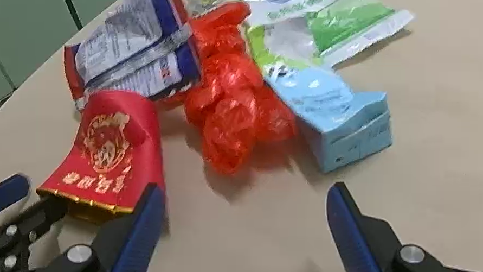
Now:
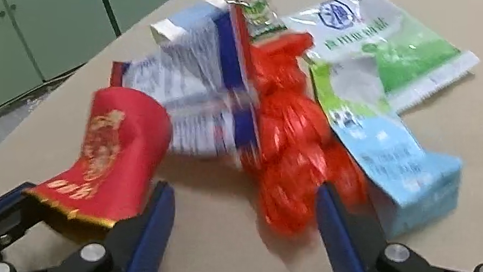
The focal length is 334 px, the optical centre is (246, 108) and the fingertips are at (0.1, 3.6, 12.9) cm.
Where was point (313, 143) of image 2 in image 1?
[244, 89]
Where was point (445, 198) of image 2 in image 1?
[376, 131]
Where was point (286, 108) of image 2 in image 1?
[224, 64]
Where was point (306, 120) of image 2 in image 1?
[240, 72]
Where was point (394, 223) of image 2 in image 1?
[325, 155]
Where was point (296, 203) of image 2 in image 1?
[230, 140]
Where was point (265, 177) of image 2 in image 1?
[205, 123]
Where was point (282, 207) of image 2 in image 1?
[220, 146]
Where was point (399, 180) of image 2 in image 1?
[329, 117]
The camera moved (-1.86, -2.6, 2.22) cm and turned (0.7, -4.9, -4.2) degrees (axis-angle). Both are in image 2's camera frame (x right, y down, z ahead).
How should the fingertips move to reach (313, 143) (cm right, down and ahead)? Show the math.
Match in image 1: (244, 89)
Lens distortion: small
Without the rotation = (244, 89) rotated by (-0.7, 4.9, 4.2) degrees = (274, 94)
Shift in y = 94 - 143 = -49 px
Pixels from centre = 94 - 108 = -14 px
Depth = (focal length * move down - pixels from centre * move ahead) / shift = (334 * (-2.6) - (-14) * 2.22) / (-49) = (-868.4 - (-31.08)) / (-49) = -837.32 / (-49) = 17.1 cm
Right of the camera = (x - centre x) * depth / focal length = (313 - 246) * 17.1 / 334 = 3.4 cm
Down from the camera = (y - centre y) * depth / focal length = (143 - 108) * 17.1 / 334 = 1.8 cm
Offset = (right, down, depth) - fingertips = (3.4, 1.8, 17.1) - (0.1, 3.6, 12.9) = (3.3, -1.8, 4.2) cm
Between the fingers? no
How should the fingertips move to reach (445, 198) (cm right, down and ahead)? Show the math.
Match in image 1: (376, 131)
Lens distortion: too large to triangulate
Depth ≈ 15.1 cm
Right of the camera ≈ 10.7 cm
Down from the camera ≈ 4.8 cm
Offset = (right, down, depth) - fingertips = (10.7, 4.8, 15.1) - (0.1, 3.6, 12.9) = (10.6, 1.2, 2.2) cm
Between the fingers? no
